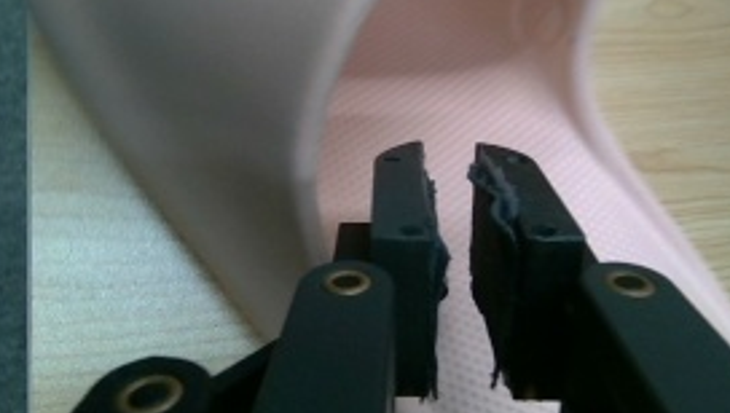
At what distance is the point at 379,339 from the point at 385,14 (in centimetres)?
11.8

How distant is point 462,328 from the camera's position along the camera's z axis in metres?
0.132

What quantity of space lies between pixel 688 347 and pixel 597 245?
0.106m

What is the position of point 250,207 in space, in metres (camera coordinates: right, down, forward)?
(-0.020, 0.000, 0.106)

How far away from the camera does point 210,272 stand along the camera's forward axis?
13.5 centimetres

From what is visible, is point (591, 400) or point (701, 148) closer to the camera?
point (591, 400)

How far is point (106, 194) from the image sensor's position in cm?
13.4

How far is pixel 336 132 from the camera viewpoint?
15.1 centimetres

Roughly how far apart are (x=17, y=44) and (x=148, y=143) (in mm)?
818

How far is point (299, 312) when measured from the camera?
6.8cm

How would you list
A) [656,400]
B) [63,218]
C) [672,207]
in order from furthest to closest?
1. [672,207]
2. [63,218]
3. [656,400]

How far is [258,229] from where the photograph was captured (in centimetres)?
10.7

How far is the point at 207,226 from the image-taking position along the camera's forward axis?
0.420 feet

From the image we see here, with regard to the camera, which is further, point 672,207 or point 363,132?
point 672,207

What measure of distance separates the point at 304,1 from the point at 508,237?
50 mm

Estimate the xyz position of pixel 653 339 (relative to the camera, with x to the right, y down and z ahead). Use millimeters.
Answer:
(31, 14, 62)

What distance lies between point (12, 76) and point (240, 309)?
804 millimetres

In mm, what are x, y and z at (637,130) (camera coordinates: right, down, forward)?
(87, -24, 181)

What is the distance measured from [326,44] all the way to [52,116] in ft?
0.256

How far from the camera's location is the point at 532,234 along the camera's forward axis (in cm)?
7.7

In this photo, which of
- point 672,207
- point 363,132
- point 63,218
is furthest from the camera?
point 672,207

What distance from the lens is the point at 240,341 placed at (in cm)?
13.2

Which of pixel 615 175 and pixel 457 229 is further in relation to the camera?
pixel 615 175
